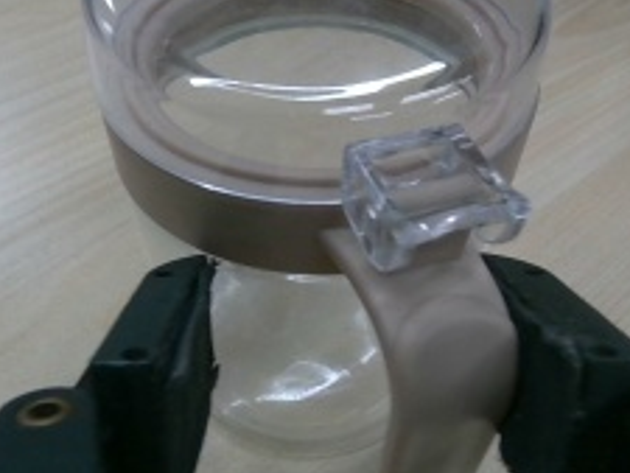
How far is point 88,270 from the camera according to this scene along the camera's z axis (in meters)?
0.20

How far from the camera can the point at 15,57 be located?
282 millimetres

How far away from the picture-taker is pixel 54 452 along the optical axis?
0.06 metres

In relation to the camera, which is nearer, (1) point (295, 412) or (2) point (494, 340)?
(2) point (494, 340)

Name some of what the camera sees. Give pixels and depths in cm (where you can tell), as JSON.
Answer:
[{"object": "mug", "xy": [320, 62]}, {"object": "beige handle", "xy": [438, 370], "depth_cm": 7.8}]

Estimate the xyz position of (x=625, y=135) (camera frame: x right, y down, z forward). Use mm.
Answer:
(124, -40, 247)

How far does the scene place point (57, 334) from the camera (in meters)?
0.18

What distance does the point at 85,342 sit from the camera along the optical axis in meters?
0.18

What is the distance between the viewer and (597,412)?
7.1 cm

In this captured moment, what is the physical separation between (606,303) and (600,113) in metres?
0.10

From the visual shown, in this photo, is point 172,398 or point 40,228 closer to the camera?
point 172,398

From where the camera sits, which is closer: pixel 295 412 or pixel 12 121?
pixel 295 412

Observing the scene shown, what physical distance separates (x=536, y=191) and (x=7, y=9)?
0.897 ft

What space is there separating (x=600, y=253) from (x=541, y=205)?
0.087ft

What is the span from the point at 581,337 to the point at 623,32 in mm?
275

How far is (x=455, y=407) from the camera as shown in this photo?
80mm

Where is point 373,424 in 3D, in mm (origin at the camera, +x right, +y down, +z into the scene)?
(16, 51, 164)

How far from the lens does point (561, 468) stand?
7.4cm
